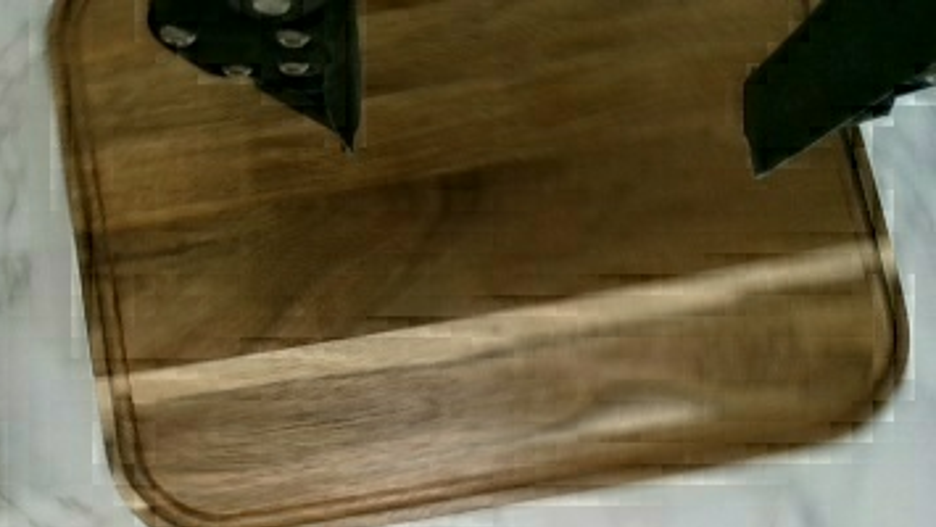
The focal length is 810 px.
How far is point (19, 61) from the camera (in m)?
0.42
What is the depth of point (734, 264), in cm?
40.4
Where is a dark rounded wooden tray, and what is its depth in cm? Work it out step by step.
Location: (478, 357)
Endpoints: (80, 274), (897, 274)
Size in pixels = 897 - 80 = 817 px
Real size: about 40.4 cm
Distance = focal length * real size / size in pixels = 810 * 40.4 / 817 = 40.1 cm
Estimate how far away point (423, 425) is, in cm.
38.8
